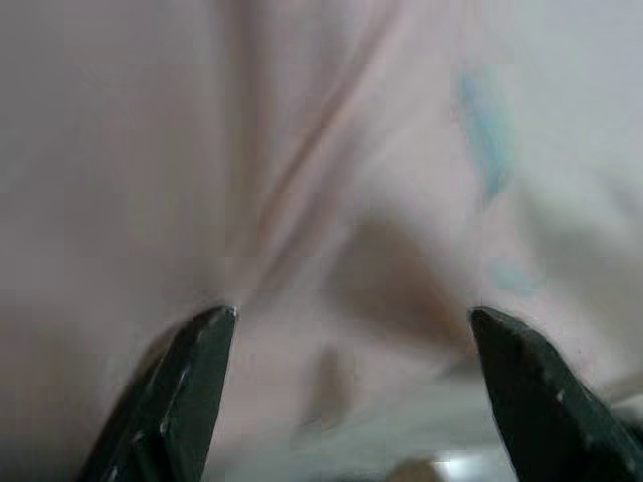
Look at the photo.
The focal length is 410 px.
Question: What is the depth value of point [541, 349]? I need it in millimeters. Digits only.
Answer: 83

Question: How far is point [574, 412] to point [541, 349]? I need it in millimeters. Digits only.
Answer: 16

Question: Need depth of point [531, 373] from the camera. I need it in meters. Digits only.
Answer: 0.080

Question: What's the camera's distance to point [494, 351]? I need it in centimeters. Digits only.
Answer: 9.7

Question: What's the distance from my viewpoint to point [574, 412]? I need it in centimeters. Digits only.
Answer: 6.9

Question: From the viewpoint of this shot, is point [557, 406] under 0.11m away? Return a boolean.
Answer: True

